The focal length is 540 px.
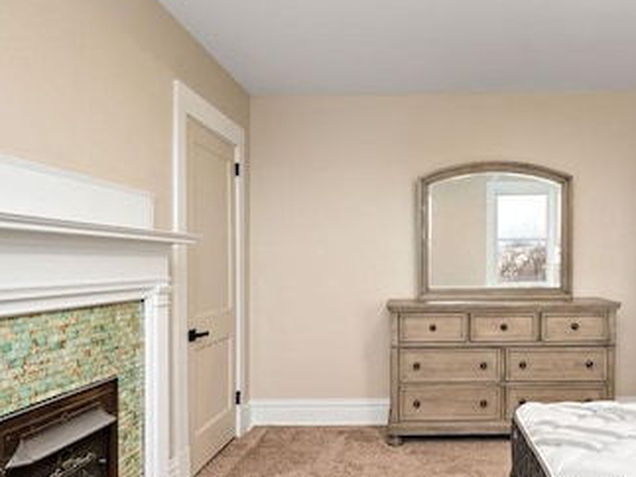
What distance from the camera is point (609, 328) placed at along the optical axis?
326 cm

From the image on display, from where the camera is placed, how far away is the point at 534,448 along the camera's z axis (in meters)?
1.56

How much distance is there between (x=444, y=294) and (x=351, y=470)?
57.3 inches

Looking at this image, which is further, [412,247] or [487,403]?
[412,247]

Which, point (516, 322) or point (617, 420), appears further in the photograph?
point (516, 322)

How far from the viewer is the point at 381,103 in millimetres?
4156

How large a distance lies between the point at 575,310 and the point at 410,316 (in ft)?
3.62

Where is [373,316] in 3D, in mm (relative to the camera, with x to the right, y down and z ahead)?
(442, 601, 4059)

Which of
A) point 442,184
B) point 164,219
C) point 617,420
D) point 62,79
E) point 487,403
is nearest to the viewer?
point 617,420

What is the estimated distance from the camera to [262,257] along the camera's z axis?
13.9 feet

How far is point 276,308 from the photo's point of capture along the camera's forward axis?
4.21 metres

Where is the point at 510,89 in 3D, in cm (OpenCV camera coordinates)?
(143, -108, 385)

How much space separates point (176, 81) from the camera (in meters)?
3.01

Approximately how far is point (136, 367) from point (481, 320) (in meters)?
2.11

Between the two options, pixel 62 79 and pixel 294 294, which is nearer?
pixel 62 79

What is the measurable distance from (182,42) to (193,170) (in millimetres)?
672

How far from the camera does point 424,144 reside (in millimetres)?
4068

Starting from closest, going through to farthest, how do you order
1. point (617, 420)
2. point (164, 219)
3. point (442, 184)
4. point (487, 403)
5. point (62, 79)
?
point (617, 420) → point (62, 79) → point (164, 219) → point (487, 403) → point (442, 184)

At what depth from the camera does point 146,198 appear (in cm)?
263

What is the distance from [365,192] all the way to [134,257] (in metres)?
2.12

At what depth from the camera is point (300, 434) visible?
3821 millimetres

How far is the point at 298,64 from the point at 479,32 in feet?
3.89

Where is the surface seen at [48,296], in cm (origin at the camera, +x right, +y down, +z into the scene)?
(-84, 20, 188)
